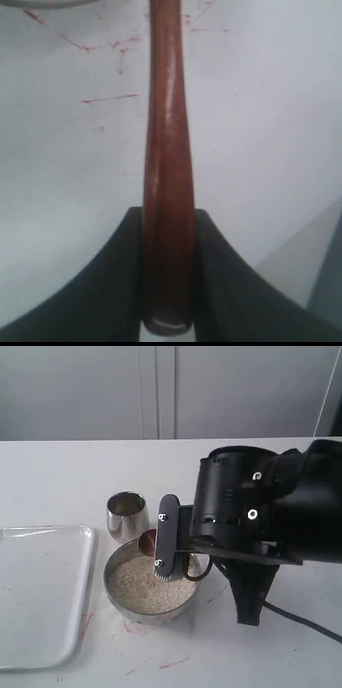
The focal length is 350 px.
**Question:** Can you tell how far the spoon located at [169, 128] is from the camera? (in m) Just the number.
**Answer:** 0.102

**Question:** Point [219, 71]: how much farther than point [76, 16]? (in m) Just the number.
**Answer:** 0.098

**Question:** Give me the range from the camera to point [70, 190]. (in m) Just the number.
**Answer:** 0.258

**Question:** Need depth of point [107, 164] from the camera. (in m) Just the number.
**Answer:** 0.268

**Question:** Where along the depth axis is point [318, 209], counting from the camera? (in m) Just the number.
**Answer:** 0.634

